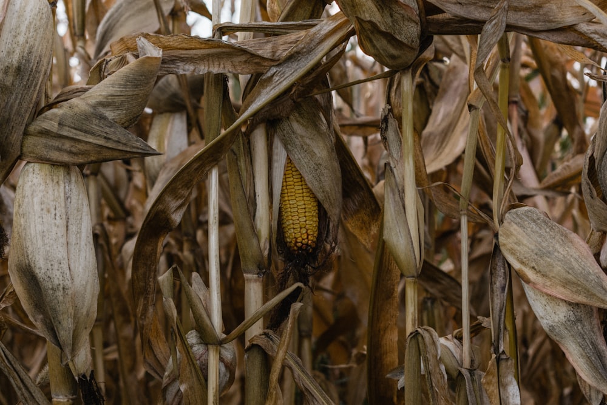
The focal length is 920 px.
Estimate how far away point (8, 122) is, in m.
0.986
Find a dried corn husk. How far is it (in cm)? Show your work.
Position in the image: (56, 255)
Opposite edges: (43, 164), (77, 374)
Size in the image = sqrt((77 - 43)^2 + (374 - 164)^2) = 213 px
Real size: about 22.6 cm
Distance from the camera = focal length * real size / size in the image = 920 * 22.6 / 213 = 97.6 cm
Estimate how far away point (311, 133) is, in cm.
112.9
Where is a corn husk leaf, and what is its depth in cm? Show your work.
Position in the image: (207, 156)
Opposite edges: (135, 300), (339, 13)
Size in the image = sqrt((339 - 135)^2 + (300 - 13)^2) = 352 px
Real size: about 41.1 cm
Distance from the camera = focal length * real size / size in the image = 920 * 41.1 / 352 = 107.4 cm
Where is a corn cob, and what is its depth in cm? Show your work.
Position in the image: (297, 212)
Opposite edges: (288, 156), (303, 253)
Size in the image = sqrt((303 - 288)^2 + (253 - 156)^2) = 98 px
Real size: about 11.8 cm
Distance from the camera = focal length * real size / size in the image = 920 * 11.8 / 98 = 110.8 cm
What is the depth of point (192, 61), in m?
1.071
